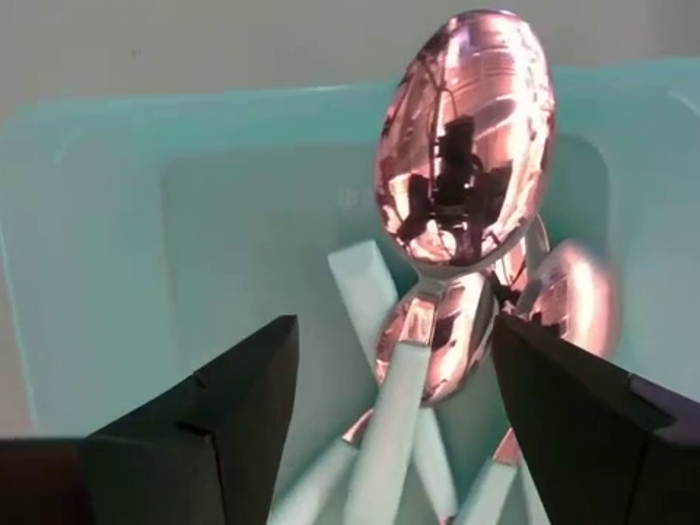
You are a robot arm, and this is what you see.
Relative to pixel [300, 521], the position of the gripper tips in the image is higher.
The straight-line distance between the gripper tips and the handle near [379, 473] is 0.078 meters.
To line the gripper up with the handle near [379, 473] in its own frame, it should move 0.005 meters to the left and 0.071 meters down.
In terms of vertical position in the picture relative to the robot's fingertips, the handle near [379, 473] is further down.
